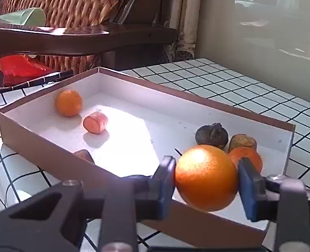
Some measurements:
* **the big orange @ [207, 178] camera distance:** 0.124 metres
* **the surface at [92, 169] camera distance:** 0.282 metres
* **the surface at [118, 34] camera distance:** 0.668 metres
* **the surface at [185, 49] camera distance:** 0.828 metres
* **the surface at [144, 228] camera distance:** 0.276 metres
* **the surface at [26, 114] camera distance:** 0.395 metres
